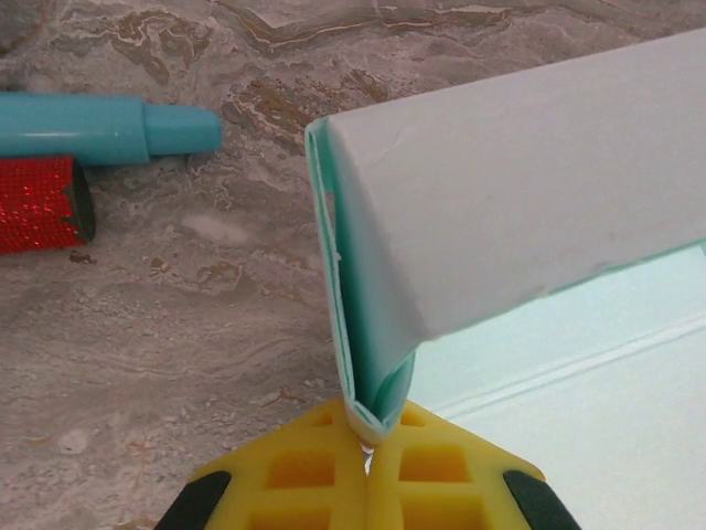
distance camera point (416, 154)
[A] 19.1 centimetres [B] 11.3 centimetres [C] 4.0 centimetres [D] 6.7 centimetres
D
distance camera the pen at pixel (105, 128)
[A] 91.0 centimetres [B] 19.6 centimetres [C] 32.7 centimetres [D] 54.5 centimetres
B
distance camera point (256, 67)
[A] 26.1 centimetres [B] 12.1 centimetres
A
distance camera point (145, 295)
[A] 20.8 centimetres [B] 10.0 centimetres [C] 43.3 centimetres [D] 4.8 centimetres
A
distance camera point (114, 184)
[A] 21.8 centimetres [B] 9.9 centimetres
A
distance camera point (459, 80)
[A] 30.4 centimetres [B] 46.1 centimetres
A
